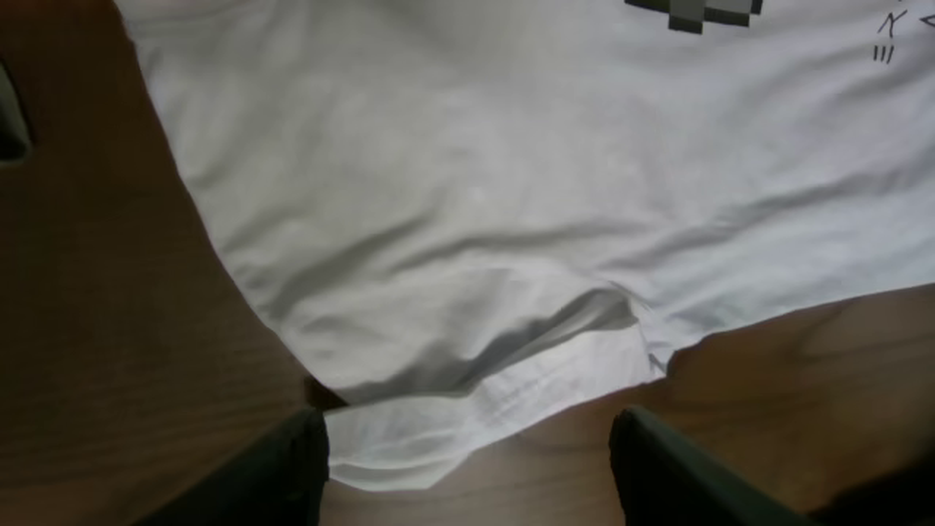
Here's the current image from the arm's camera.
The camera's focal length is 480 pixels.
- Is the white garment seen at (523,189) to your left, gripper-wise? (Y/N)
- N
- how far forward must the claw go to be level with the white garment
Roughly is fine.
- approximately 14 cm
